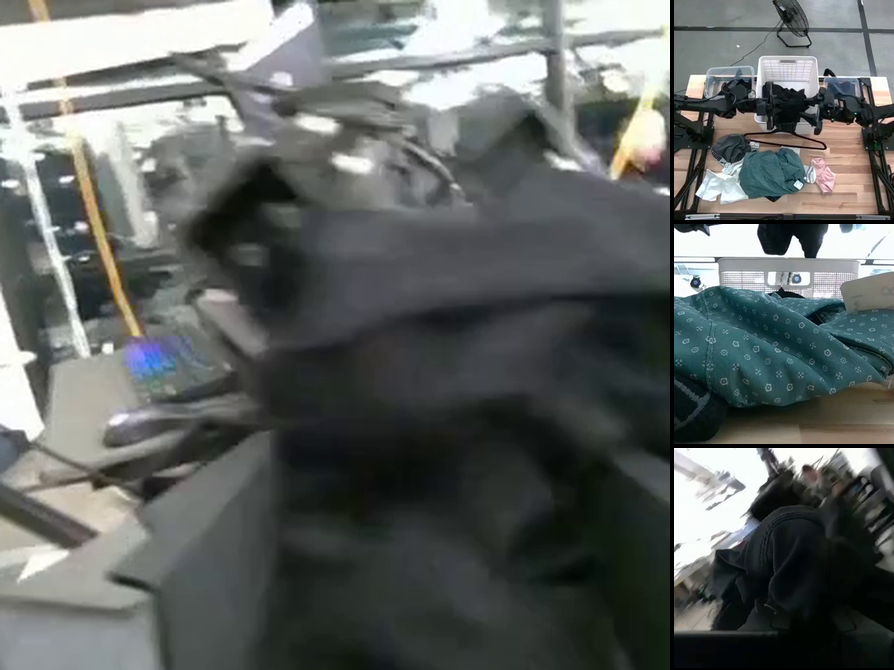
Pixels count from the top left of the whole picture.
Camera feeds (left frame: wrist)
Q: Depth estimate for the black cloth at (522, 327), please.
A: About 0.097 m
Q: The black cloth at (522, 327), left or right of the fingertips, and how much?
A: Right: 0.013 m
Q: in gripper frame, up/down to the black cloth at (522, 327)?
A: Up: 0.024 m
